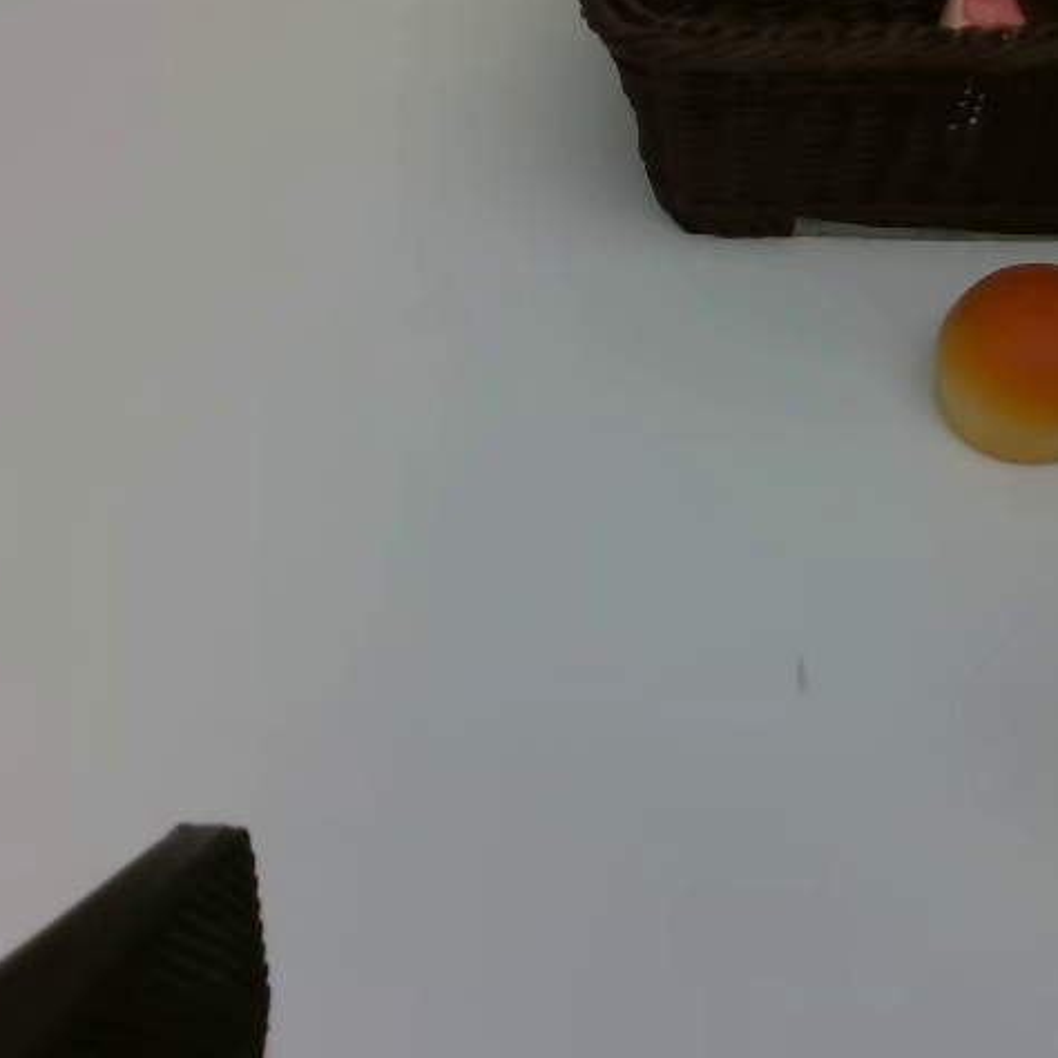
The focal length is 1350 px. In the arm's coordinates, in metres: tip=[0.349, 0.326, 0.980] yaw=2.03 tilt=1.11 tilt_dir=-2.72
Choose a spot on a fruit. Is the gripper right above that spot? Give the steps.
Fruit: at (1039, 362)
Spot straight below the gripper: below the picture
Gap right in the picture: about 0.135 m
Gap up in the picture: about 0.269 m
Picture right, in the arm's axes = (cos(yaw), sin(yaw)) = (cos(2.03), sin(2.03)) = (-0.443, 0.896)
Picture up, in the arm's axes = (-sin(yaw), cos(yaw)) = (-0.896, -0.443)
Move = gap right * picture right + gap up * picture up = 0.135 * (-0.443, 0.896) + 0.269 * (-0.896, -0.443) = (-0.301, 0.002) m
Goal = tip + move = (0.349, 0.326) + (-0.301, 0.002) = (0.048, 0.328) m
Distance to move = sqrt((-0.301)^2 + 0.002^2) = 0.301 m
Lined up (within 0.02 m)? 0.301 >= 0.02, so no
